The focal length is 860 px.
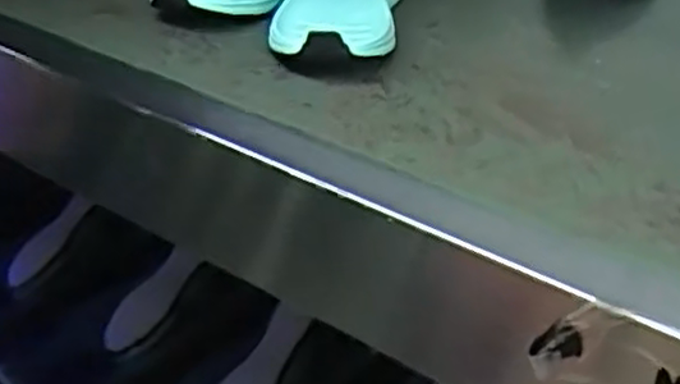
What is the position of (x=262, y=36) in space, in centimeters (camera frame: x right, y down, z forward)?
(-5.6, -11.3, 62.3)

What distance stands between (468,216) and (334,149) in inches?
3.74

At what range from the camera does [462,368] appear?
2.846ft

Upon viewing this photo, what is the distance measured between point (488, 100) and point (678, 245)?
0.536 ft

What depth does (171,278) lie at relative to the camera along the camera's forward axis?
1.03 meters

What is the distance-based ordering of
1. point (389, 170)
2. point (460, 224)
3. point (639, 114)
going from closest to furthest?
point (460, 224) < point (389, 170) < point (639, 114)

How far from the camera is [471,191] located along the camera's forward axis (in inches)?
18.29

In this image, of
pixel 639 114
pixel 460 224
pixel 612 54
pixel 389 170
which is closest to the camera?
pixel 460 224

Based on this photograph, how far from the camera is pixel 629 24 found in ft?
2.25

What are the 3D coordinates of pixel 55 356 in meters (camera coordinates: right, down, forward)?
(-0.329, 0.190, 0.999)

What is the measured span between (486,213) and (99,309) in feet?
2.29

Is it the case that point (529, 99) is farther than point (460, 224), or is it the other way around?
point (529, 99)

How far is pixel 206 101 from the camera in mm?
539

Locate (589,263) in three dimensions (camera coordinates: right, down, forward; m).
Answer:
(0.119, 0.033, 0.409)

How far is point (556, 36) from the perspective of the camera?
25.48 inches

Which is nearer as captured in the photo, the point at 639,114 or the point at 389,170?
the point at 389,170

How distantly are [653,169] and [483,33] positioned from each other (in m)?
0.21

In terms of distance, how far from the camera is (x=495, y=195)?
1.529ft

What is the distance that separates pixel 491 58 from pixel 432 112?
90 mm

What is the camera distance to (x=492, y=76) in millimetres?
574

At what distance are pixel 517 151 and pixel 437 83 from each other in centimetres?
8.8

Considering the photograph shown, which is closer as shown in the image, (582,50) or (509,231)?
(509,231)

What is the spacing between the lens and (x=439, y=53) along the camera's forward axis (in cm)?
62.3
